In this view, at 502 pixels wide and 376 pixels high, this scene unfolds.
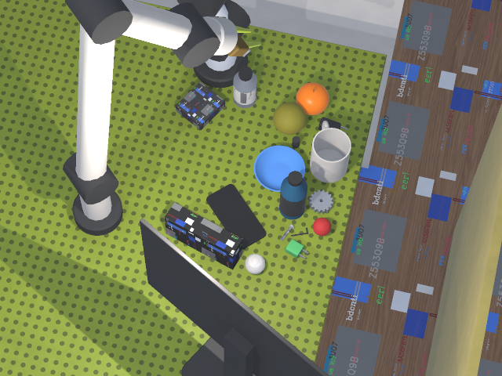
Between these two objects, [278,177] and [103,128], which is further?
[278,177]

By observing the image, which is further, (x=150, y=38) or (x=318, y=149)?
(x=318, y=149)

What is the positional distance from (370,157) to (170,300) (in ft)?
4.412

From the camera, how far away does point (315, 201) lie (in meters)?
3.050

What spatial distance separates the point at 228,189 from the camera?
306.5 centimetres

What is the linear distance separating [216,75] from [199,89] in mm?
49

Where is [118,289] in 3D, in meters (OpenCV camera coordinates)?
(-0.278, 0.214, 2.973)

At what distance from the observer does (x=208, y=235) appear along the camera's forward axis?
2930mm

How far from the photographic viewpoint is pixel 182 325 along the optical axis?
2942mm

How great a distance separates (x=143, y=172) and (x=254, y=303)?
387mm

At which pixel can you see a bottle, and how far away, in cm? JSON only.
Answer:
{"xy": [292, 196], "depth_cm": 294.3}

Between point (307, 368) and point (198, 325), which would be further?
point (198, 325)

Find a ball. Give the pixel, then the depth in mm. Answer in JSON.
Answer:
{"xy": [321, 226], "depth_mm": 2999}

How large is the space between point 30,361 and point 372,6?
1151 millimetres

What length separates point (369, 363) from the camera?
3.830 m

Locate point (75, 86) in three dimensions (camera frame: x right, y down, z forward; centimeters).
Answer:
(-39.4, -22.8, 317.5)

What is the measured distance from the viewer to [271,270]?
2996mm

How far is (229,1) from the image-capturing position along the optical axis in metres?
3.041

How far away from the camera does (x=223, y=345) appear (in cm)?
280.3
